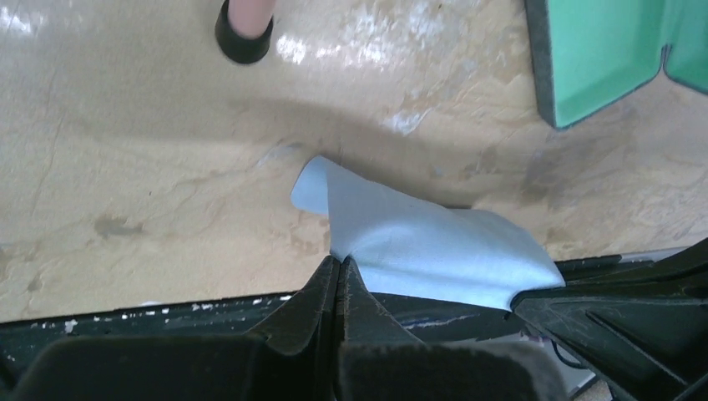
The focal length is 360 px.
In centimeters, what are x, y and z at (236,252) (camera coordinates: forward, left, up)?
(22.2, 7.6, -3.0)

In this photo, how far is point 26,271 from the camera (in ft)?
0.610

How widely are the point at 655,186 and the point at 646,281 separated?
0.196m

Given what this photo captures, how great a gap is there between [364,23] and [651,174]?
0.978 feet

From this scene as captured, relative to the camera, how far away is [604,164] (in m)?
0.277

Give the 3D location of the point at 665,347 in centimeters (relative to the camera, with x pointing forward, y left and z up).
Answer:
(17.5, -15.0, -7.1)

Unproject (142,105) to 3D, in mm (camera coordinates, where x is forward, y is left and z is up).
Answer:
(150, 92, 41)

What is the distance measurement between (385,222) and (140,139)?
115 mm

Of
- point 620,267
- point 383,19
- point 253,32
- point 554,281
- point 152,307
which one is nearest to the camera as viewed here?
point 253,32

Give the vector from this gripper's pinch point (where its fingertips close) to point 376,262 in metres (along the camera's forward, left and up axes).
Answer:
(0.006, -0.015, -0.001)

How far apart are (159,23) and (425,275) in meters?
0.152

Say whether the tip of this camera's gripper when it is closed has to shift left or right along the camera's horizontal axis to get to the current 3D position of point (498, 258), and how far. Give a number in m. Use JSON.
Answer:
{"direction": "right", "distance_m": 0.079}

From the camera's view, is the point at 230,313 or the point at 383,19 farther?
the point at 230,313

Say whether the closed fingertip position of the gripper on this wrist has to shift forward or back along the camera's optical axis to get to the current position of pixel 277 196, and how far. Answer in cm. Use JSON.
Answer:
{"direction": "forward", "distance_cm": 5.5}

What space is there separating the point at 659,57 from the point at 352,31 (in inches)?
6.86

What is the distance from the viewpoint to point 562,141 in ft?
0.802

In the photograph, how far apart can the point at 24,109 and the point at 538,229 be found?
1.112 feet

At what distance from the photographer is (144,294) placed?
8.74 inches

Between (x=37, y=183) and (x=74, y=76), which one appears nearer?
(x=74, y=76)

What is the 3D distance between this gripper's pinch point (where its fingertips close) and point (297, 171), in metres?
0.069

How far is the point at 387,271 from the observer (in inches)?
6.28

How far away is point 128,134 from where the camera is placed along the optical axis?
0.156 m

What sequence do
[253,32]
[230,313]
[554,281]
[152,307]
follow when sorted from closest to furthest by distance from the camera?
1. [253,32]
2. [554,281]
3. [152,307]
4. [230,313]

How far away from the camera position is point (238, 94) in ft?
0.523

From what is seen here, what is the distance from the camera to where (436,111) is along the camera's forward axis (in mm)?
197

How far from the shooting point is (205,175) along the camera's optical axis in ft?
0.594
